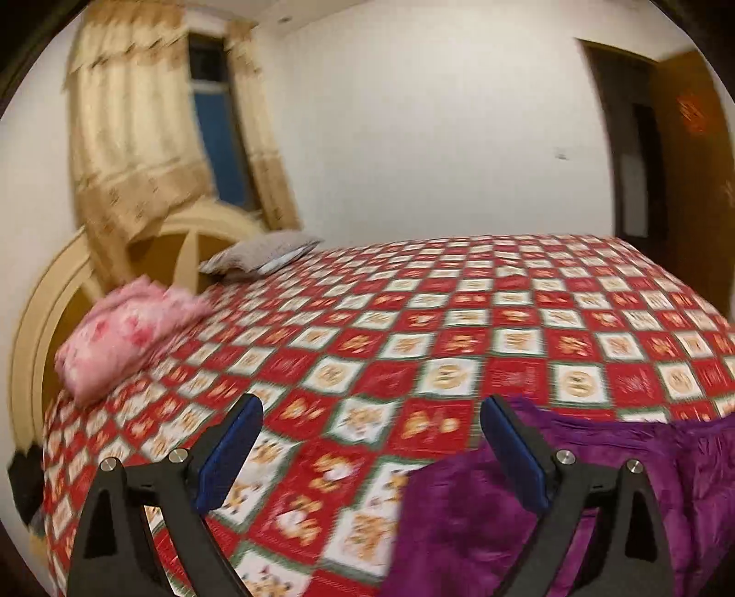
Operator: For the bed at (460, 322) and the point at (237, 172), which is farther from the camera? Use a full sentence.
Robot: Of the two, the bed at (460, 322) and the point at (237, 172), the farther is the point at (237, 172).
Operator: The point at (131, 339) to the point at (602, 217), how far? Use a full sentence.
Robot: From the point at (131, 339) to the point at (602, 217) it is 260.2 cm.
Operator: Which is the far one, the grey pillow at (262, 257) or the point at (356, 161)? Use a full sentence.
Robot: Comparing how far the grey pillow at (262, 257) and the point at (356, 161) are from the camera, the farther is the point at (356, 161).
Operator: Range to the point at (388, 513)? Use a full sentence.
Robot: The picture puts the point at (388, 513) at a depth of 21.6 cm.
